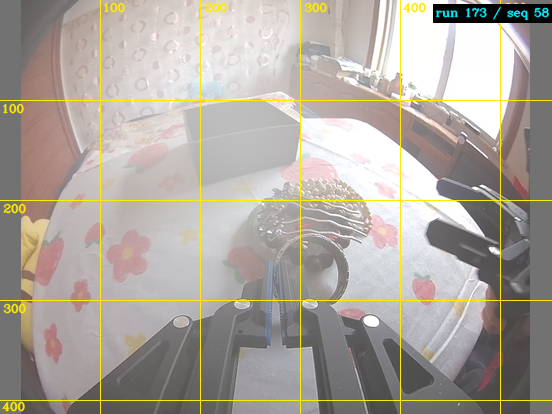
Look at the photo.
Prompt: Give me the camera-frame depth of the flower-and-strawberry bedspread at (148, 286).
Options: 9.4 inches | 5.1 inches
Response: 5.1 inches

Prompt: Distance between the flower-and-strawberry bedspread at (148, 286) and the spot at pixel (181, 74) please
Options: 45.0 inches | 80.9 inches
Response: 80.9 inches

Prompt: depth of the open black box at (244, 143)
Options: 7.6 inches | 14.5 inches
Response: 7.6 inches

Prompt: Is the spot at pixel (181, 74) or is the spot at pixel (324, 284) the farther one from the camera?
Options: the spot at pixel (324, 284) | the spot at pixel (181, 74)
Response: the spot at pixel (181, 74)

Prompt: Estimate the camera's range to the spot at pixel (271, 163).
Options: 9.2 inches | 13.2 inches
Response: 9.2 inches

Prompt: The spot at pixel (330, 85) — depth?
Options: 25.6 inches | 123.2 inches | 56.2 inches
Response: 56.2 inches

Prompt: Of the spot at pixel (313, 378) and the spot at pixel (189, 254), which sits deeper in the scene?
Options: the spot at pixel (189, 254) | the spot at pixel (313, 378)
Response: the spot at pixel (189, 254)

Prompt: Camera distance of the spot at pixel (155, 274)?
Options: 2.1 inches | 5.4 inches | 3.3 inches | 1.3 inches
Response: 5.4 inches

